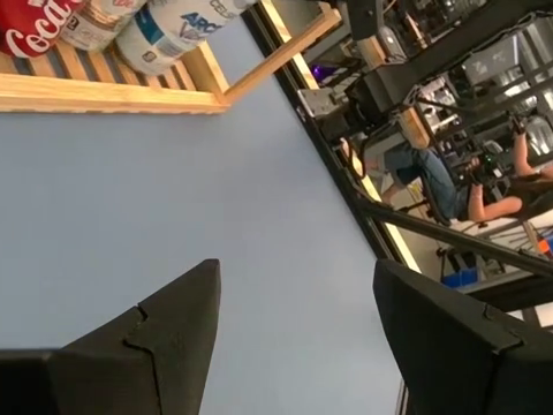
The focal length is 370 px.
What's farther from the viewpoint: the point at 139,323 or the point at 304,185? The point at 304,185.
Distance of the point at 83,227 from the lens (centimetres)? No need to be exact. 24cm.
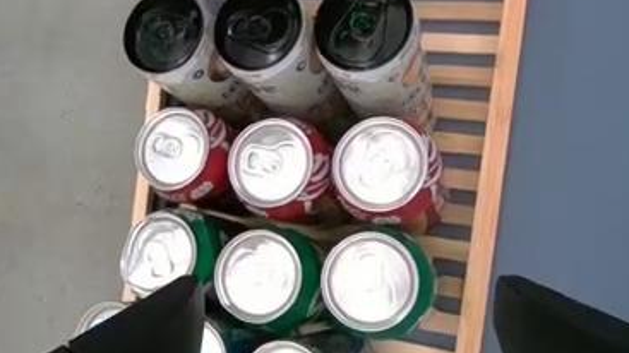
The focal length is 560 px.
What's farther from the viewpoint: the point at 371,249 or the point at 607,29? The point at 607,29.
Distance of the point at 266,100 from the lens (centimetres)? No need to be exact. 35cm.
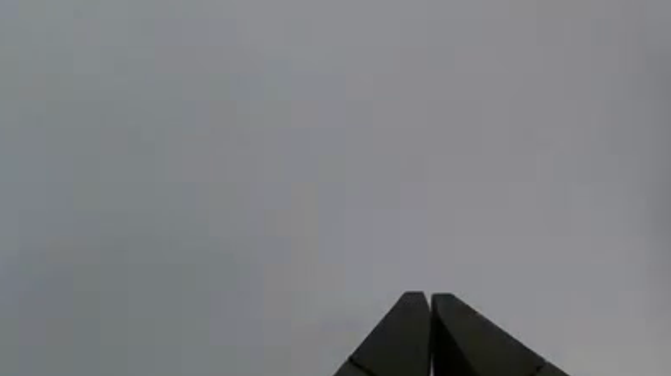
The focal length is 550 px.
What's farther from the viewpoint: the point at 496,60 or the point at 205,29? The point at 496,60.
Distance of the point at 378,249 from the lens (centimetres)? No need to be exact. 14cm.
